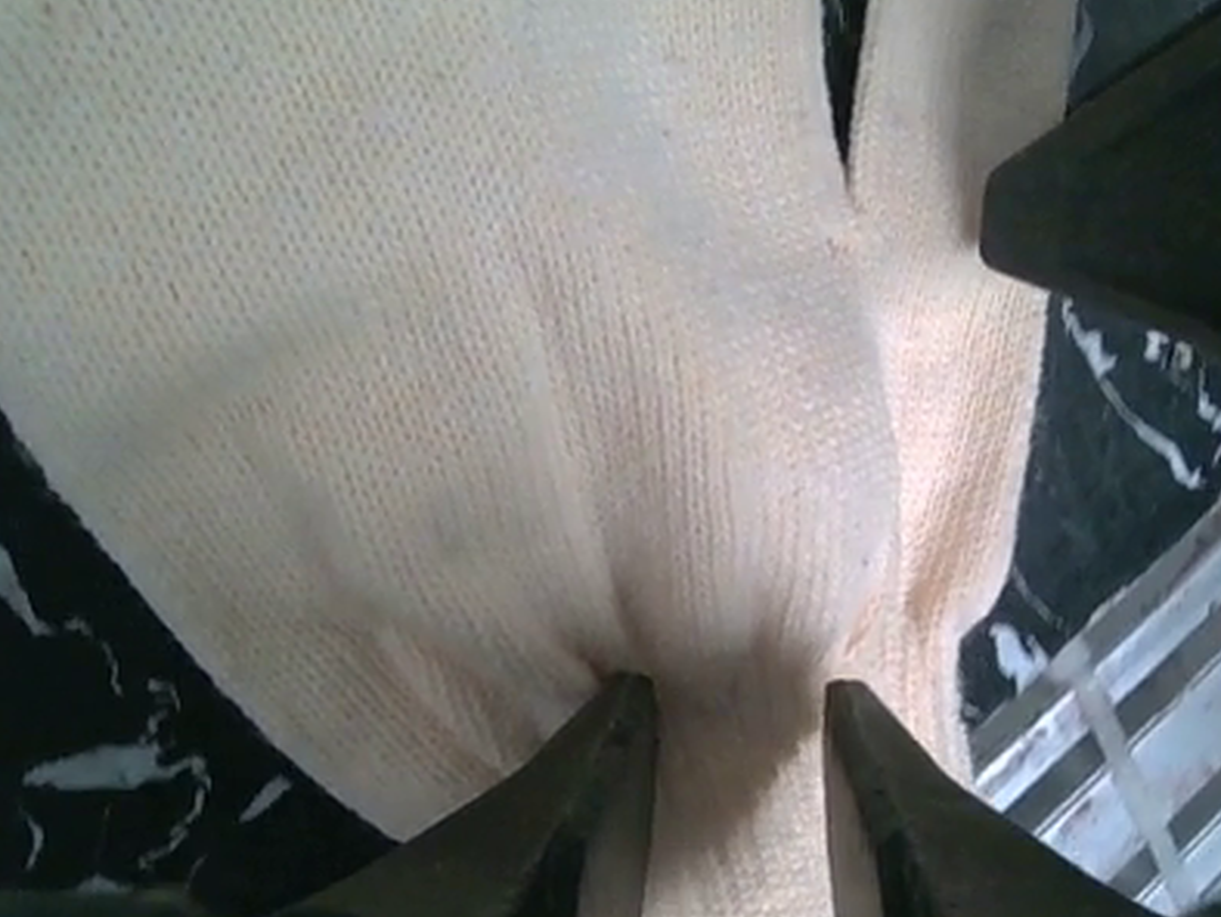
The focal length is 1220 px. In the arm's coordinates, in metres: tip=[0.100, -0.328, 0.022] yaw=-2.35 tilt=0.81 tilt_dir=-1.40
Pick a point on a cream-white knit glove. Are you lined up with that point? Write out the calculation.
Cream-white knit glove: at (354, 168)
Spot straight below the gripper: (735, 705)
Offset right in the image ≈ -0.041 m
Offset up in the image ≈ 0.061 m
Image right, in the arm's axes = (cos(yaw), sin(yaw)) = (cos(-2.35), sin(-2.35)) = (-0.703, -0.711)
Image up, in the arm's axes = (-sin(yaw), cos(yaw)) = (0.711, -0.703)
Move = offset right * image right + offset up * image up = -0.041 * (-0.703, -0.711) + 0.061 * (0.711, -0.703) = (0.072, -0.014) m
New position = tip + move = (0.100, -0.328) + (0.072, -0.014) = (0.172, -0.342) m
Length of the move = sqrt(0.072^2 + (-0.014)^2) = 0.073 m
Lined up (within 0.02 m)? 0.073 >= 0.02, so no
